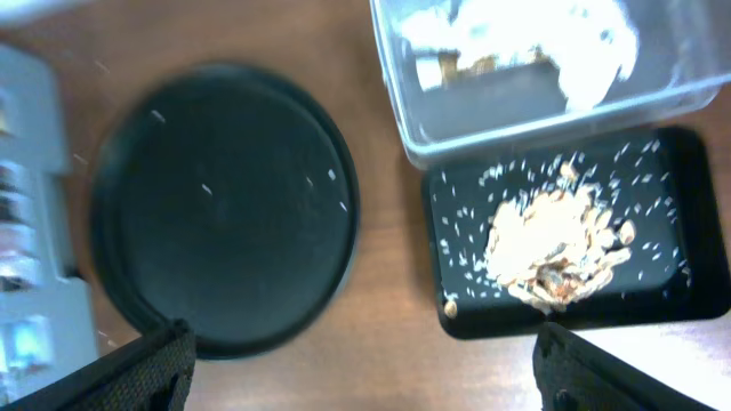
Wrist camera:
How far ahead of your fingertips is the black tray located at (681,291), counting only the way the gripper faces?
0.237 meters.
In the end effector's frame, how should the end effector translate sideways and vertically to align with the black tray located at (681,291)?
0.326 meters right / 0.166 meters down.
